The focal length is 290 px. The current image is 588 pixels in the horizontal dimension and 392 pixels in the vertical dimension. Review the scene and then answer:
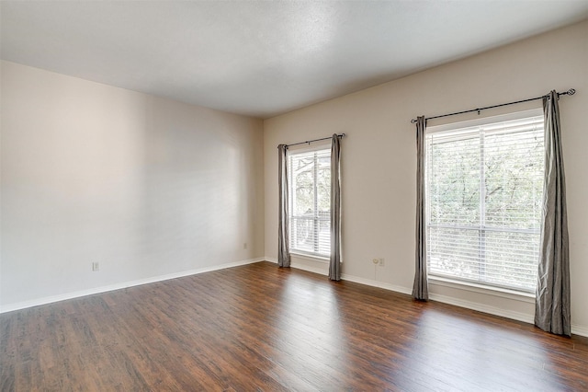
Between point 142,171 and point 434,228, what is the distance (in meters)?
4.41

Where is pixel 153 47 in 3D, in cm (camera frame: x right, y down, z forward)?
(-153, -162, 322)

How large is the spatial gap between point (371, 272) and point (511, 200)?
6.79ft

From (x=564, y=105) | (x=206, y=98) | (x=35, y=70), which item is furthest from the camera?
(x=206, y=98)

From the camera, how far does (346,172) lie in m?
4.85

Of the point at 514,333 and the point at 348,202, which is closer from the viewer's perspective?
the point at 514,333

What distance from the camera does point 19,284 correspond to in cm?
363

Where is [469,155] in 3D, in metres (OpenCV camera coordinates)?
(2.11, -0.49, 3.55)

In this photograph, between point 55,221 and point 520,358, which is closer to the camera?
point 520,358

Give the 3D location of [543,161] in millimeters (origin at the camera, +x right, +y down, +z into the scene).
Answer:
(2590, -358, 3057)

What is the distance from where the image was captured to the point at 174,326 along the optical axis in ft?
10.2

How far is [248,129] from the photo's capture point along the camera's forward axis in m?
6.16

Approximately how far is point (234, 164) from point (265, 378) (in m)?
4.35

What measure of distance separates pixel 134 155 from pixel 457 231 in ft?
15.6

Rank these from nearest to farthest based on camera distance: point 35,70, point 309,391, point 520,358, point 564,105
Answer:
point 309,391 → point 520,358 → point 564,105 → point 35,70

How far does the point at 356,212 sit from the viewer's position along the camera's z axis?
470cm

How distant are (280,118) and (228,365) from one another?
186 inches

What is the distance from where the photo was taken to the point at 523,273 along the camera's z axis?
3.16 meters

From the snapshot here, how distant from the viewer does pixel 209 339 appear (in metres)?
2.81

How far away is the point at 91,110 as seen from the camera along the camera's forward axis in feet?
13.7

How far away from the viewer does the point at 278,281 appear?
477cm

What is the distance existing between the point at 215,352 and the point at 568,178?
3.73 meters

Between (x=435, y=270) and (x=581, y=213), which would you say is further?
(x=435, y=270)
